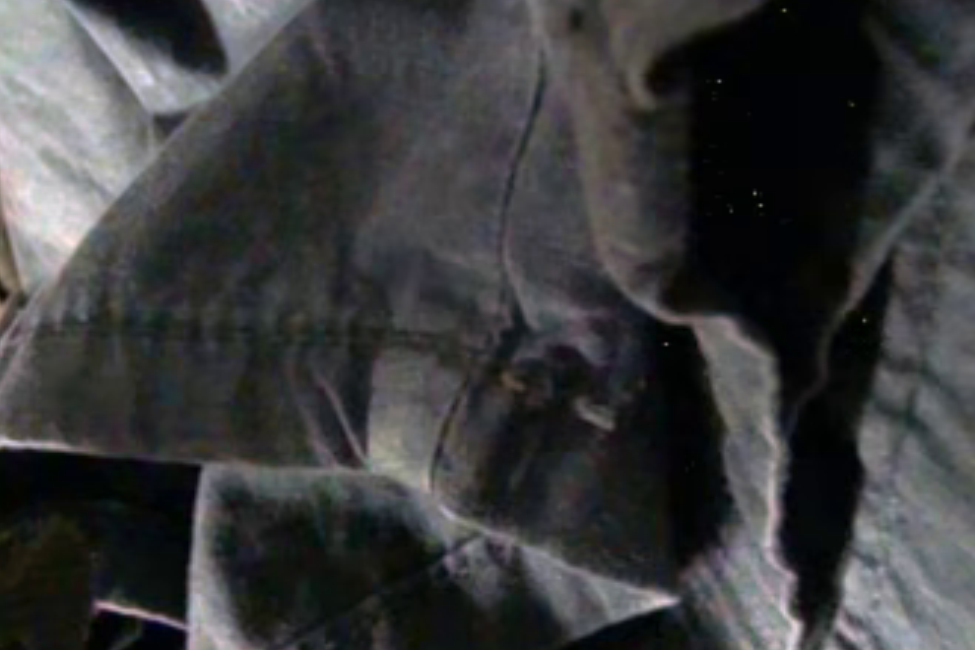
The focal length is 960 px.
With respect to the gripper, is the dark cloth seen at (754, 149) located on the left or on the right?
Right.

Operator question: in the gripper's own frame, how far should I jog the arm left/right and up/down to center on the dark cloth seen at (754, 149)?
You'd move 18 mm to the right and 41 mm up.

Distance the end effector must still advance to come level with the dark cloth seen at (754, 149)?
Close to 9 mm.

